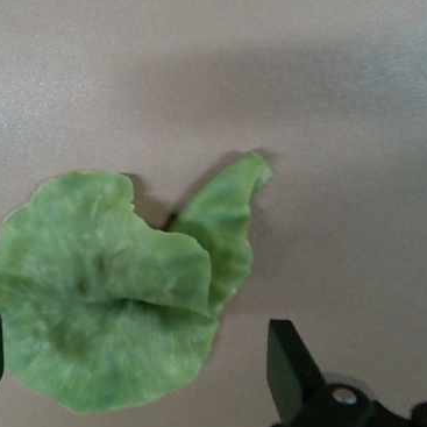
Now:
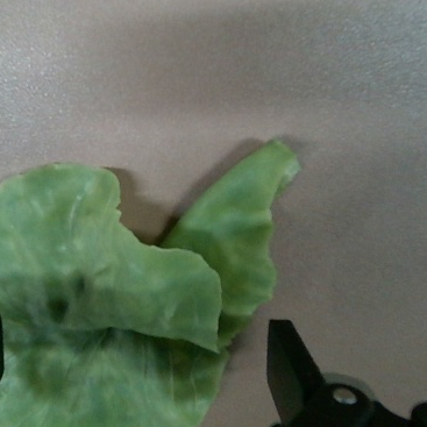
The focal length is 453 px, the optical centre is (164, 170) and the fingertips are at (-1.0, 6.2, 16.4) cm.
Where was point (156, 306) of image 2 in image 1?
[160, 279]
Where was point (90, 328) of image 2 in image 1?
[107, 300]
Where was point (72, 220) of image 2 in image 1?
[95, 214]
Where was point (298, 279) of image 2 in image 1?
[272, 261]
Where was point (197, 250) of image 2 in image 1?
[192, 235]
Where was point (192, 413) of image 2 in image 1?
[189, 369]
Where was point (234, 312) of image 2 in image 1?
[221, 285]
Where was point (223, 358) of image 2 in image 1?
[214, 325]
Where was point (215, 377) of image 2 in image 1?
[207, 340]
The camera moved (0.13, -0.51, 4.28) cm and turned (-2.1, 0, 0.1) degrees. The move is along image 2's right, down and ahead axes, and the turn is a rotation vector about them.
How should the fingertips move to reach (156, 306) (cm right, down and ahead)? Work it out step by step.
Match in image 1: (160, 279)
Lens distortion: small
Without the rotation = (160, 279) rotated by (2.1, 0, -0.1) degrees = (160, 262)
Disparity in y = 262 − 306 = -44 px
Pixels from centre = 262 − 170 = 92 px
Depth = (focal length × move down − pixels from centre × move ahead) / disparity = (453 × (-0.51) − 92 × 4.28) / (-44) = (-231.03 − 393.76) / (-44) = -624.79 / (-44) = 14.2 cm
Right of the camera = (x − centre x) × depth / focal length = (156 − 164) × 14.2 / 453 = -0.3 cm
Down from the camera = (y − centre y) × depth / focal length = (306 − 170) × 14.2 / 453 = 4.3 cm
From the fingertips = (right, down, depth) − fingertips = (-0.3, 4.3, 14.2) − (-1.0, 6.2, 16.4) = (0.7, -1.9, -2.2) cm
If I closed now, would that point be between the fingertips? no
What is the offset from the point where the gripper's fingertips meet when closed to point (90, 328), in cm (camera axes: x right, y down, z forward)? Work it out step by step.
Match in image 1: (107, 300)
Lens distortion: small
Without the rotation = (107, 300) rotated by (2.1, 0, -0.1) degrees = (108, 282)
Disparity in y = 282 − 328 = -46 px
Pixels from centre = 282 − 170 = 112 px
Depth = (focal length × move down − pixels from centre × move ahead) / disparity = (453 × (-0.51) − 112 × 4.28) / (-46) = (-231.03 − 479.36) / (-46) = -710.39 / (-46) = 15.4 cm
Right of the camera = (x − centre x) × depth / focal length = (90 − 164) × 15.4 / 453 = -2.5 cm
Down from the camera = (y − centre y) × depth / focal length = (328 − 170) × 15.4 / 453 = 5.4 cm
From the fingertips = (right, down, depth) − fingertips = (-2.5, 5.4, 15.4) − (-1.0, 6.2, 16.4) = (-1.5, -0.8, -1.0) cm
If I closed now, would that point be between the fingertips? yes
